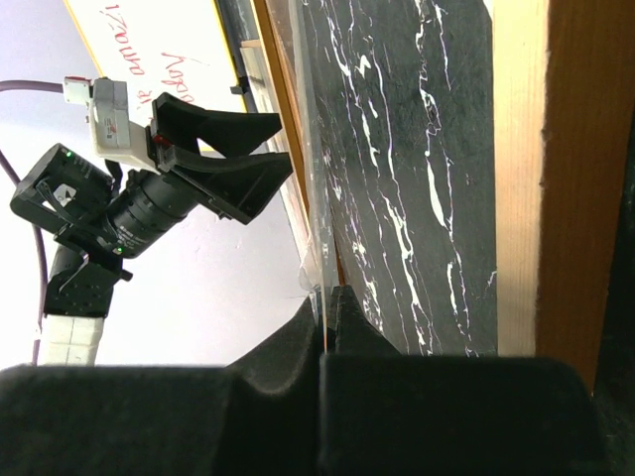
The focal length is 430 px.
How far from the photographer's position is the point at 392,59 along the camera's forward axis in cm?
17.0

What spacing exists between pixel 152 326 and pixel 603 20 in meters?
1.035

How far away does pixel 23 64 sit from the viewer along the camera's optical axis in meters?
0.829

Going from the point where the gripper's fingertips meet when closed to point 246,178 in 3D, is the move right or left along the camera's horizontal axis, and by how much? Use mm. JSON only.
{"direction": "left", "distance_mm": 69}

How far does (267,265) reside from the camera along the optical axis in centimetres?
100.7

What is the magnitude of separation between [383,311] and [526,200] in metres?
0.243

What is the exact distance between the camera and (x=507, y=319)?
0.108 m

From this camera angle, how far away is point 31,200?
15.39 inches

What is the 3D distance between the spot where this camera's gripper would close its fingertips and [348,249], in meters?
0.231

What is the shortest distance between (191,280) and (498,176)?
3.111 feet

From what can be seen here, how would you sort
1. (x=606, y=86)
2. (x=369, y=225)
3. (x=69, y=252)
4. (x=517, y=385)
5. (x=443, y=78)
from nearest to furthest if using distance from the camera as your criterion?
1. (x=517, y=385)
2. (x=606, y=86)
3. (x=443, y=78)
4. (x=369, y=225)
5. (x=69, y=252)

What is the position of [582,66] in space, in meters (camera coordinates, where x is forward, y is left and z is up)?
(0.071, -0.046, 0.030)

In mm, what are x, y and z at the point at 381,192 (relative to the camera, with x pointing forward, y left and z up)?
(237, -36, 25)

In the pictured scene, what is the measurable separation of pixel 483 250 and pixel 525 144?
69mm

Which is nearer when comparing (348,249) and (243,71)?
(348,249)

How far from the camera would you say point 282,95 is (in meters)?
0.371

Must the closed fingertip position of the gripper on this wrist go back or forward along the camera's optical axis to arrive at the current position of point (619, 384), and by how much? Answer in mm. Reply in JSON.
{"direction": "back", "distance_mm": 51}

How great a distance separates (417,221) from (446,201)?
3.8 centimetres

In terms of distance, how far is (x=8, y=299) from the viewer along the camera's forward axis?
921 mm

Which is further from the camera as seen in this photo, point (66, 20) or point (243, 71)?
point (66, 20)

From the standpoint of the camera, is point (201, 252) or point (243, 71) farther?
point (201, 252)

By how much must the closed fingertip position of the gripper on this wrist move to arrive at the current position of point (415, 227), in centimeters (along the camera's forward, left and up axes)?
(5.4, -4.2, 2.4)

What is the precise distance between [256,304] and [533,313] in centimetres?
95.5

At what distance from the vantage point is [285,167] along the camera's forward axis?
1.330ft

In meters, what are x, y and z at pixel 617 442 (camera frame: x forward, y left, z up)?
(0.104, -0.078, -0.053)

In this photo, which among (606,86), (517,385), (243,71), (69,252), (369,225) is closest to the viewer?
(517,385)

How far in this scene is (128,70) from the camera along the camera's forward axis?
0.794 m
